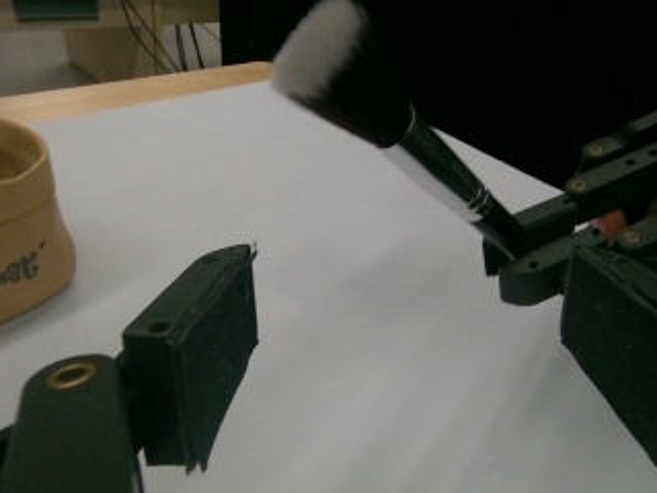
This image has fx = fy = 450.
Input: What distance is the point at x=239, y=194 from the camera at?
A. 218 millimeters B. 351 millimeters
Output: B
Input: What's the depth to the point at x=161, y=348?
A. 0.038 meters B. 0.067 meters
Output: B
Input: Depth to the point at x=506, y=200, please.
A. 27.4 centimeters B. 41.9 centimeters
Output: B
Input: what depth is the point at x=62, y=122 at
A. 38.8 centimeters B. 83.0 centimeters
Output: A
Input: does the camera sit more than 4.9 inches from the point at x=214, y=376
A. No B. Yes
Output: A
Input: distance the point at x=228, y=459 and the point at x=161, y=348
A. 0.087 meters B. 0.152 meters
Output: B
